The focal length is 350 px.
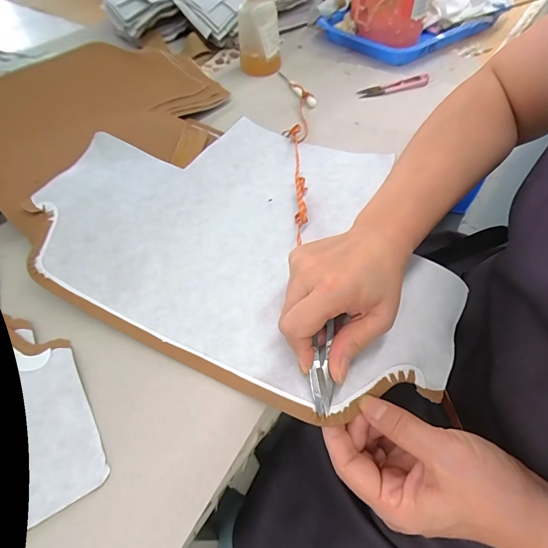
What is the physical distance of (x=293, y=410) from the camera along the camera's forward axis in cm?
23.2

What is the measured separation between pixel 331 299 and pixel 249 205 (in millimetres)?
188

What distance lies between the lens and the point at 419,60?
1.810 ft

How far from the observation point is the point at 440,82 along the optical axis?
0.508 meters

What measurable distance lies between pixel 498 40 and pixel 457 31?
8.4cm

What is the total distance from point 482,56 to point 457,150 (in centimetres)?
39.9

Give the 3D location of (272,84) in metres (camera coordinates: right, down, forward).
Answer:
(-0.002, -0.301, 0.553)

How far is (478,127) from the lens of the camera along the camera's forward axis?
28.1 cm

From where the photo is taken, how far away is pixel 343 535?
33.8 cm

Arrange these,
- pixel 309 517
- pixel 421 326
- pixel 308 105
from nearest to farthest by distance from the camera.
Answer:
pixel 421 326 → pixel 309 517 → pixel 308 105

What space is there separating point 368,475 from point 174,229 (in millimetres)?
262

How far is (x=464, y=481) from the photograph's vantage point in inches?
7.24

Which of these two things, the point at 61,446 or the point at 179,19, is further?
the point at 179,19

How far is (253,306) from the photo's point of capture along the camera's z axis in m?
0.288

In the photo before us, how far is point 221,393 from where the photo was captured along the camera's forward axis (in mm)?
249

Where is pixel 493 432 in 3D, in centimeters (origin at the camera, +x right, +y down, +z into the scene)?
(15.3, 11.0, 24.3)

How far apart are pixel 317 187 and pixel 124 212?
20.1cm

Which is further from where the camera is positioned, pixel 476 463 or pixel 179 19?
pixel 179 19

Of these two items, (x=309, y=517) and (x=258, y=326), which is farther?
(x=309, y=517)

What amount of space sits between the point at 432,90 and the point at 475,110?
260mm

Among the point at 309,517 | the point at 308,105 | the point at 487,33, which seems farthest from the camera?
the point at 487,33

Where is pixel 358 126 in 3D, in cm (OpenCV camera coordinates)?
(11.0, -19.0, 45.1)

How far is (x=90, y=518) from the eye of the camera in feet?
0.679
